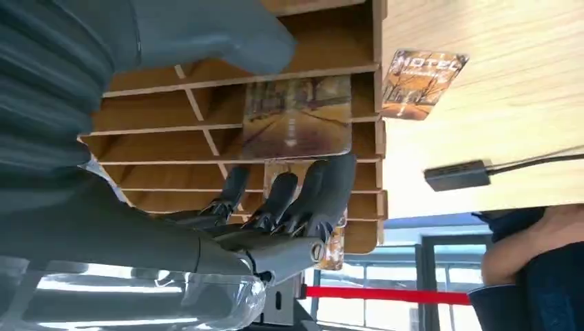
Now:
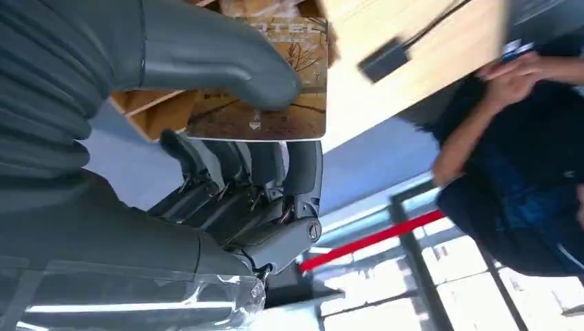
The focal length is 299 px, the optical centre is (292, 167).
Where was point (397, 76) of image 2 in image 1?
[468, 189]
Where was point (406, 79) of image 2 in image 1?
[478, 193]
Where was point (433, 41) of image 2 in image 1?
[527, 173]
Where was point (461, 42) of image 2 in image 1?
[564, 180]
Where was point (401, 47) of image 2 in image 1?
[483, 172]
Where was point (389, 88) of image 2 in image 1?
[454, 195]
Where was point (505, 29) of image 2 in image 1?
out of view
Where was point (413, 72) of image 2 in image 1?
[489, 190]
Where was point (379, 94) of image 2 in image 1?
[441, 197]
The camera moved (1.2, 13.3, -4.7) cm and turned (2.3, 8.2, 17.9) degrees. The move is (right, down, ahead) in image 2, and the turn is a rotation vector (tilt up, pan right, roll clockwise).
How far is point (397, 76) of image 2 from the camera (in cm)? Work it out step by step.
In image 1: (468, 189)
Lens distortion: small
Corrected for the turn = (468, 189) rotated by (-2.3, -8.2, -17.9) degrees = (415, 154)
Parallax in y = 154 - 76 = 78 px
Pixels from centre = 154 - 167 = -13 px
Depth = (focal length * move down - pixels from centre * move ahead) / parallax = (299 * 13.3 - (-13) * (-4.7)) / 78 = (3976.7 - 61.1) / 78 = 3915.6 / 78 = 50.2 cm
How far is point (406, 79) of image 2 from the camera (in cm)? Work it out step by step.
In image 1: (478, 193)
Lens distortion: small
Corrected for the turn = (478, 193) rotated by (-2.3, -8.2, -17.9) degrees = (425, 155)
Parallax in y = 155 - 79 = 76 px
Pixels from centre = 155 - 167 = -12 px
Depth = (focal length * move down - pixels from centre * move ahead) / parallax = (299 * 13.3 - (-12) * (-4.7)) / 76 = (3976.7 - 56.4) / 76 = 3920.3 / 76 = 51.6 cm
